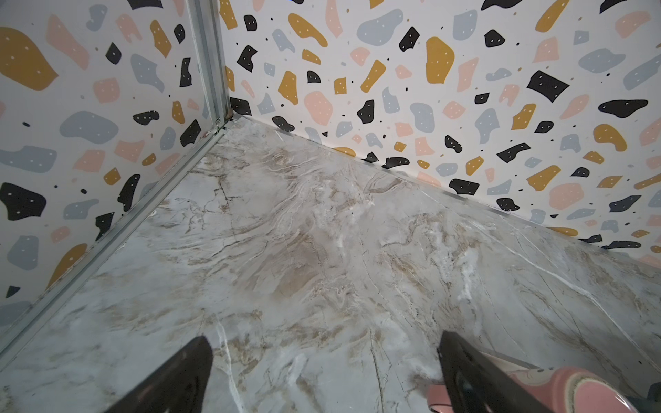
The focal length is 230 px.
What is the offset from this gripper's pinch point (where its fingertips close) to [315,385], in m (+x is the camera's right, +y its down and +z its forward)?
(-0.010, 0.116, 0.152)

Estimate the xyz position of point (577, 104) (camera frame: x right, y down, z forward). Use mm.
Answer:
(371, -156, 344)

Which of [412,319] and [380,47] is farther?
[380,47]

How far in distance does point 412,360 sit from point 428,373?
0.86 inches

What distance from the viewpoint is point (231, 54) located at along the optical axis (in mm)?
415

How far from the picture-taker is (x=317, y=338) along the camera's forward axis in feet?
0.893

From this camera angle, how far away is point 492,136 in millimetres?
404

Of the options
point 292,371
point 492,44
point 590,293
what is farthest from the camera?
point 590,293

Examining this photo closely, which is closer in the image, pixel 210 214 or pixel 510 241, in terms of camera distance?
pixel 210 214

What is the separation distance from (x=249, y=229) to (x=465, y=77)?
39.0cm

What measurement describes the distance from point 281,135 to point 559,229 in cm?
61.8

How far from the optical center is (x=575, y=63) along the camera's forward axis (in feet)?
1.027

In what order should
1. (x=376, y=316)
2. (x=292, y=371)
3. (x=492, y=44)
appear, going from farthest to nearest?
(x=492, y=44) → (x=376, y=316) → (x=292, y=371)

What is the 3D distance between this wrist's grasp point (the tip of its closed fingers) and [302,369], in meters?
0.191

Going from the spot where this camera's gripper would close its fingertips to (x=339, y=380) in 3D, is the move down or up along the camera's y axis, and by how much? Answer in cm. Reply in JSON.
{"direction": "down", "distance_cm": 11.5}

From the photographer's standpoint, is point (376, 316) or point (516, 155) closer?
point (376, 316)

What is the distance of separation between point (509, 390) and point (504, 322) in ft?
1.154

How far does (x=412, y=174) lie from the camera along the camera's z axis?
0.497m

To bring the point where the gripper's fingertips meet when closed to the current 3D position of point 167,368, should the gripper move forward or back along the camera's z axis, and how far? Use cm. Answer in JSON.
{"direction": "back", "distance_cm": 1.9}

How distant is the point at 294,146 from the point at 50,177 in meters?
0.324

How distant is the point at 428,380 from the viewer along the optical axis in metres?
0.270

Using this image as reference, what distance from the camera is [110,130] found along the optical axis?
30.4 cm

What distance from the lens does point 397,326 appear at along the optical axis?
29.8cm

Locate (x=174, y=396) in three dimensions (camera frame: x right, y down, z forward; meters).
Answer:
(-0.047, 0.052, 0.072)

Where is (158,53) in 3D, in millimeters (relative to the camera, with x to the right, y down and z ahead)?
(-241, -219, 332)

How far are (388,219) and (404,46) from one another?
0.812 feet

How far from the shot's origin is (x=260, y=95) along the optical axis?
459 mm
